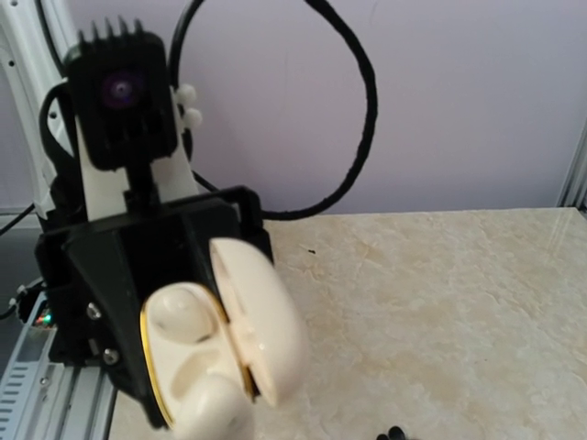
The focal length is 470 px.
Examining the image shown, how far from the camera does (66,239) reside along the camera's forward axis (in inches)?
7.17

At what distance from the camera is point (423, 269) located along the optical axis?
613 mm

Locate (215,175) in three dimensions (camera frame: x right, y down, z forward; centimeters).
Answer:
(-11.5, -7.0, 72.0)

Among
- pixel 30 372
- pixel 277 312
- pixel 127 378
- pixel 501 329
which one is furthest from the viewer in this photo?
pixel 501 329

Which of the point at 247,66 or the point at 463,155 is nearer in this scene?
the point at 247,66

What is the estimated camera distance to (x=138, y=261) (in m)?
0.183

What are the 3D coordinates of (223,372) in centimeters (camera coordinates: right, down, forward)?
(-1.6, 3.7, 11.2)

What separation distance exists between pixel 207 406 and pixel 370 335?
0.441 meters

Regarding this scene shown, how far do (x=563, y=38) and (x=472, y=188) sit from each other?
0.942ft

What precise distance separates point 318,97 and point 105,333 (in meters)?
0.548

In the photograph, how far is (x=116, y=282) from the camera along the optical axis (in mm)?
152

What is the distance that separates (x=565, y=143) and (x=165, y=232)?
0.779 metres

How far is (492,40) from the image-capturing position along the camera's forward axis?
0.627 m

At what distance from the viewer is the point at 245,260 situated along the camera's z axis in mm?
120

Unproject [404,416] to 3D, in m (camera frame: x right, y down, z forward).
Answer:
(0.112, 0.191, 0.429)

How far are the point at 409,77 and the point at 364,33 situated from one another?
96mm

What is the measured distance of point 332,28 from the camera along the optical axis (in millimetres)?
604

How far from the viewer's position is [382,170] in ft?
2.430

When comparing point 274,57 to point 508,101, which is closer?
point 274,57

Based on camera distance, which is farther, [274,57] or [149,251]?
[274,57]

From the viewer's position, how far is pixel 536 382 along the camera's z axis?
45.6cm

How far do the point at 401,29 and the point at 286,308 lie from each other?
23.48 inches

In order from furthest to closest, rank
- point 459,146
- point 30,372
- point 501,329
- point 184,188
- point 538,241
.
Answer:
point 459,146 > point 538,241 > point 501,329 > point 30,372 > point 184,188
